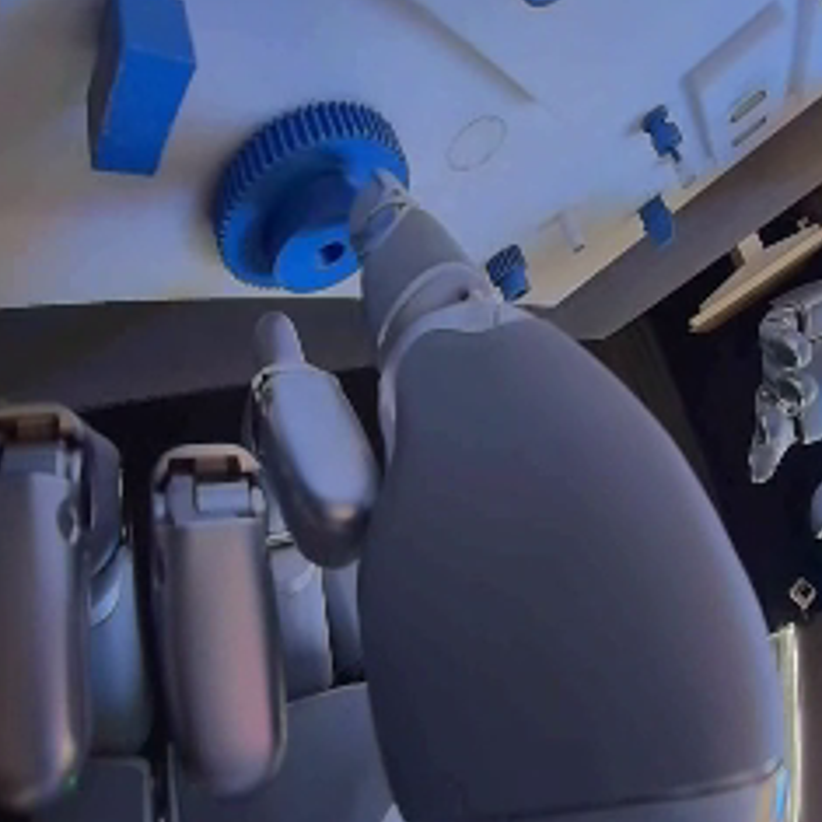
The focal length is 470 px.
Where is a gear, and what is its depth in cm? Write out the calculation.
Location: (306, 197)
Opposite edges: (251, 286), (357, 101)
Span in pixels = √((357 - 251)² + (286 - 101)²) = 213 px
Real span ≈ 5.4 cm
Depth = focal length × real span / span in pixels = 470 × 5.4 / 213 = 11.9 cm
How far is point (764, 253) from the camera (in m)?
1.329
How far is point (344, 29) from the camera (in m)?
0.096
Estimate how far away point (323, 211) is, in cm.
11.9
